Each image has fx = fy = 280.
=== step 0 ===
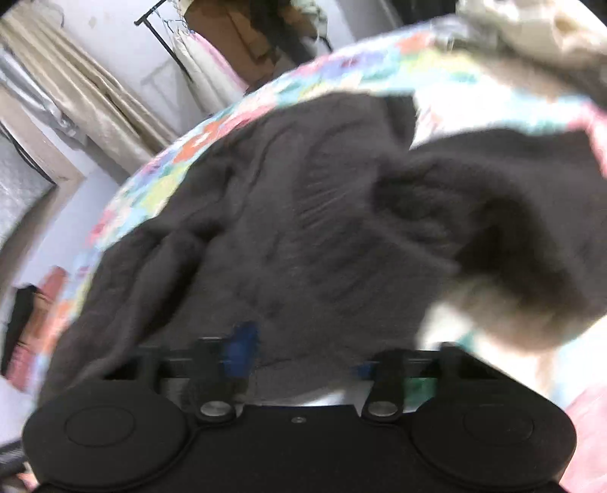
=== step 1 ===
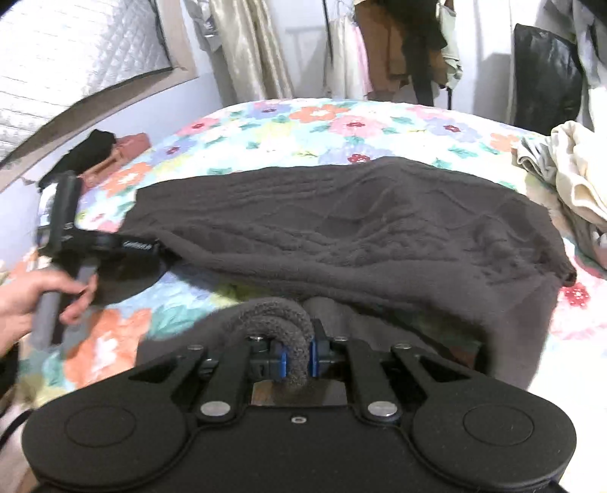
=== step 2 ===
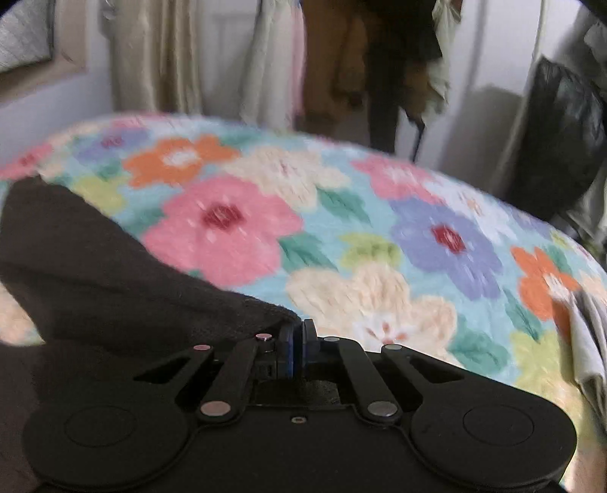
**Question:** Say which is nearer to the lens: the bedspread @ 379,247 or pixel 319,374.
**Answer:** I'd say pixel 319,374.

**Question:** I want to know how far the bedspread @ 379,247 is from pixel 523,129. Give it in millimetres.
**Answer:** Best guess: 724 millimetres.

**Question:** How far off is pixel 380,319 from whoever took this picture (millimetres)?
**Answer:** The camera is 200 millimetres from pixel 380,319.

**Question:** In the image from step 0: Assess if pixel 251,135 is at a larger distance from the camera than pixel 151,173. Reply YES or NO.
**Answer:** NO

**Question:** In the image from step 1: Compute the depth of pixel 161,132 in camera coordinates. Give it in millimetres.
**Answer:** About 1164 millimetres from the camera.

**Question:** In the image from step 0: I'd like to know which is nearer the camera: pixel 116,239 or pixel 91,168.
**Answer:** Pixel 116,239, I think.

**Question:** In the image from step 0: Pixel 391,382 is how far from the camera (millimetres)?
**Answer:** It's 68 millimetres away.

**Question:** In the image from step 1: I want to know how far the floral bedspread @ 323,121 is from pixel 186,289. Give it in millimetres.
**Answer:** It comes to 576 millimetres.

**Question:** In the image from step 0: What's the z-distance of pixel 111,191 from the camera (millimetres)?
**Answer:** It's about 1211 millimetres away.

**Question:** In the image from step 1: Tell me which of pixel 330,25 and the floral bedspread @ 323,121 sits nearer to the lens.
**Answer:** Closer: the floral bedspread @ 323,121

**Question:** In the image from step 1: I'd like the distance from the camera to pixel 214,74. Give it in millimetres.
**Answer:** 1300 millimetres.

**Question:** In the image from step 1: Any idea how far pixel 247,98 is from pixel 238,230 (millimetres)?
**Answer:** Close to 1232 millimetres.

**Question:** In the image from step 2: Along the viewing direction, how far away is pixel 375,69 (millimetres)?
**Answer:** Approximately 565 millimetres.

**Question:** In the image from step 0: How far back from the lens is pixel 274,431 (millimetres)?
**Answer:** Its depth is about 51 millimetres.

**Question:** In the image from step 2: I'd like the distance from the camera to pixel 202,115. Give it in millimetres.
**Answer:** 1036 millimetres.

